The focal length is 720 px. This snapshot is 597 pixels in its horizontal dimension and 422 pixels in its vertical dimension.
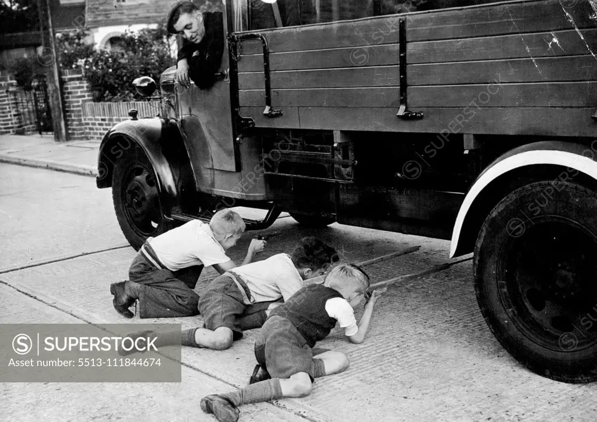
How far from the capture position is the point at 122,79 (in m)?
15.2

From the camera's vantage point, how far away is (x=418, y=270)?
549 centimetres

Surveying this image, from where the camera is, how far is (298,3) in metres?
4.75

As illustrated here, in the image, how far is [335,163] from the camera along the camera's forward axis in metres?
4.66

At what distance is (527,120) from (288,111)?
1727 mm

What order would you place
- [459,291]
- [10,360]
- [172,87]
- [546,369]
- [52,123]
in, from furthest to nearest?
[52,123] > [172,87] > [459,291] > [10,360] > [546,369]

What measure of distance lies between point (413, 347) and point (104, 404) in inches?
65.5

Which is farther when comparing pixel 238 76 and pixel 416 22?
pixel 238 76

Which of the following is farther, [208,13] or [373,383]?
[208,13]

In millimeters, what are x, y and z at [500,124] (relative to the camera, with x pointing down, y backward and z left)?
(-432, -3592, -1005)

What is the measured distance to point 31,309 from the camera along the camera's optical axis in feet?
16.3

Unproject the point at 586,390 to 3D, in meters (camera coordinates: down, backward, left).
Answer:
(0.83, -3.35, -1.34)

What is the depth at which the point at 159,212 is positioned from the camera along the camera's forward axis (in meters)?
6.12

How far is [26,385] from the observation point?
3734mm

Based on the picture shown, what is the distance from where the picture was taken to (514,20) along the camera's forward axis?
3.43 meters

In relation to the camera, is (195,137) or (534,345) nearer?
(534,345)

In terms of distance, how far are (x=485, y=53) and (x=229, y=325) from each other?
6.69 ft

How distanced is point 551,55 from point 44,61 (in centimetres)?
1422

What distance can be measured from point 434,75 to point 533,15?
63cm

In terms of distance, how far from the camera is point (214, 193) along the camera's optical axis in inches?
224

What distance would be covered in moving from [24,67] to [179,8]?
15.6 meters

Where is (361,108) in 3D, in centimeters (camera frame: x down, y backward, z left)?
(-60, -424, -37)

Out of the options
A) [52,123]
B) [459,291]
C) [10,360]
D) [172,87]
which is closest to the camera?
[10,360]
